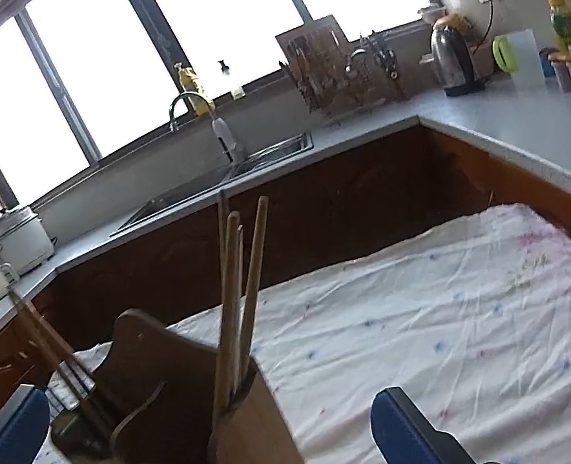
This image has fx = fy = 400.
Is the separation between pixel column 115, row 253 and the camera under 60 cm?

nope

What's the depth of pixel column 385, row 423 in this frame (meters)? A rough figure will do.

around 0.10 m

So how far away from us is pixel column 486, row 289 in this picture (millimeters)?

around 390 mm

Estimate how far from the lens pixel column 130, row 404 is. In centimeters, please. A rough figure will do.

around 26 cm

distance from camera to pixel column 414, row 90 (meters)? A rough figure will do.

around 1.49 m

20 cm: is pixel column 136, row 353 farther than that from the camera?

yep

